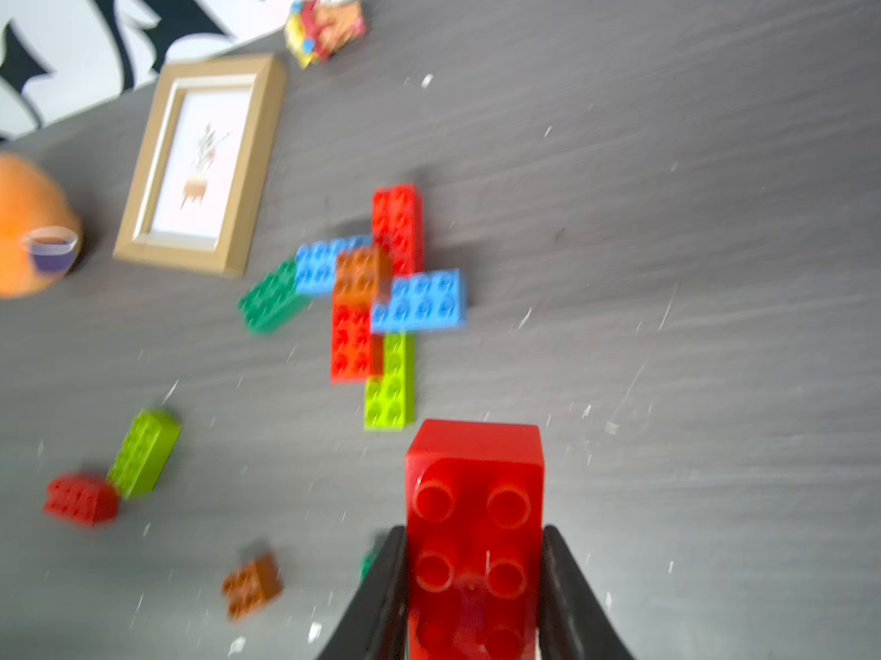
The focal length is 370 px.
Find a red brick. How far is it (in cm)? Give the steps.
Pixel: (82, 498)
Opposite edges: (47, 490), (118, 505)
Apparent span = sqrt((118 - 47)^2 + (505 - 490)^2) = 73 px
Real span: about 7.1 cm
Depth = focal length * real span / apparent span = 370 * 7.1 / 73 = 36.0 cm
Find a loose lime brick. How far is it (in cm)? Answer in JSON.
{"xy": [142, 453], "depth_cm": 33.5}
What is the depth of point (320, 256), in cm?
27.4
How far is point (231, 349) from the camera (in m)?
0.35
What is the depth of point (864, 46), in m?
0.23
